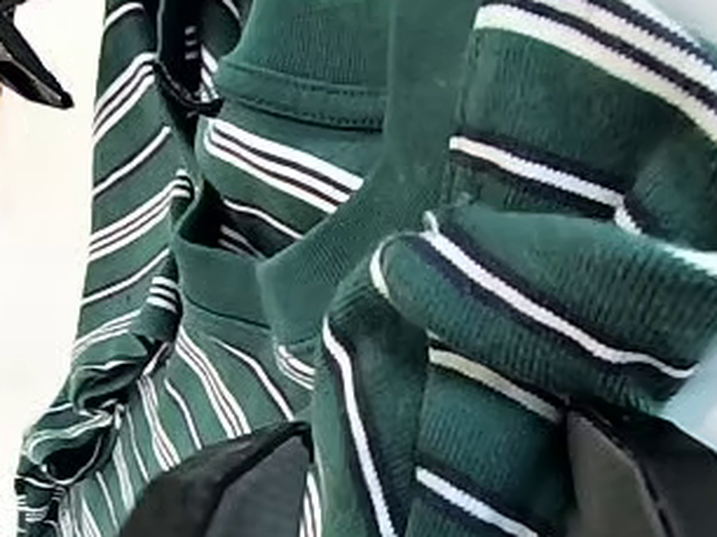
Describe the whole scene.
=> A crumpled green garment with white and black stripes and a plain green ribbed collar fills most of the view. Dark gripper fingers reach in from the bottom edge, close to a bunched-up part of the fabric. A pale, plain background shows on the left, and another dark, pointed object is at the top left.
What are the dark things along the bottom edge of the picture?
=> The gripper's fingers
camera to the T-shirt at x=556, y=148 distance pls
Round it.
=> 10 centimetres
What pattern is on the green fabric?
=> White and black stripes
